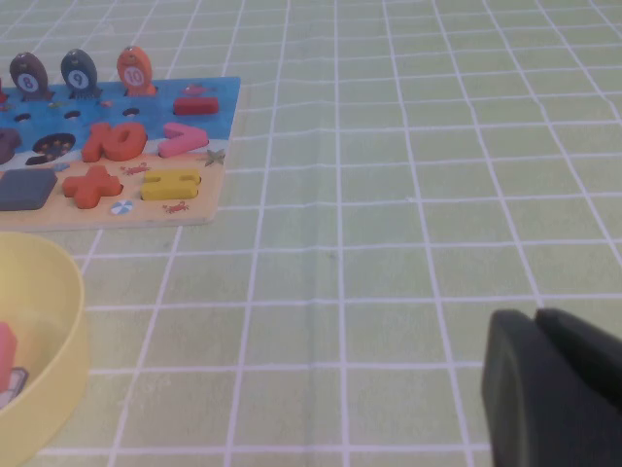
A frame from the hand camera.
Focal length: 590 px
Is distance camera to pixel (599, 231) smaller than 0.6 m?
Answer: Yes.
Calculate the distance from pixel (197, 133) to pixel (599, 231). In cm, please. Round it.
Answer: 26 cm.
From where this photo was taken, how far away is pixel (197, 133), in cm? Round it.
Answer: 41 cm.
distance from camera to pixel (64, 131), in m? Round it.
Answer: 0.43 m.
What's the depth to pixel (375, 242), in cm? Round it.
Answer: 33 cm.
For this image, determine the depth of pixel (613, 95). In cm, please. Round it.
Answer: 42 cm.
